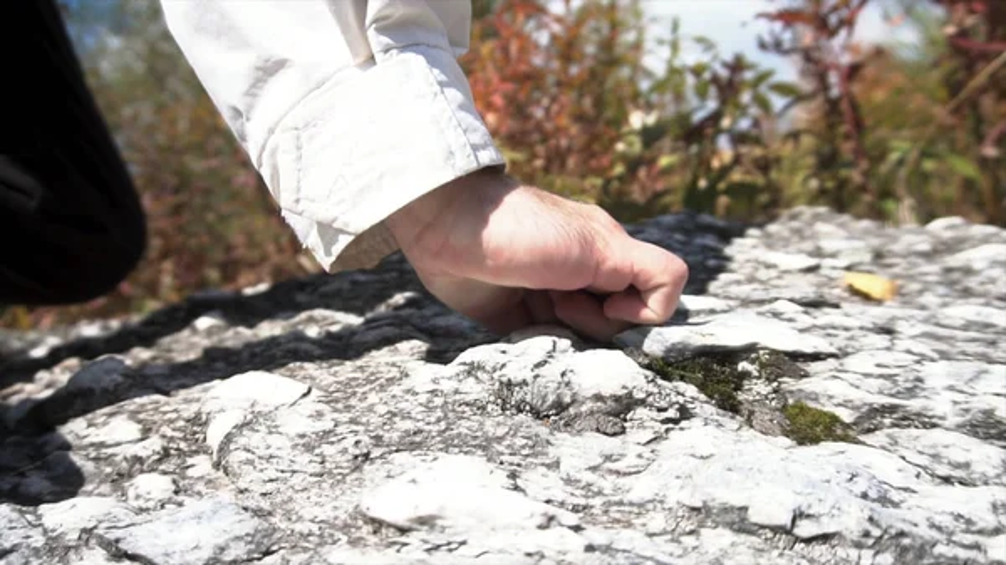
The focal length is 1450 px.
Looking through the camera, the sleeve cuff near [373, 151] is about 72.1 cm away.
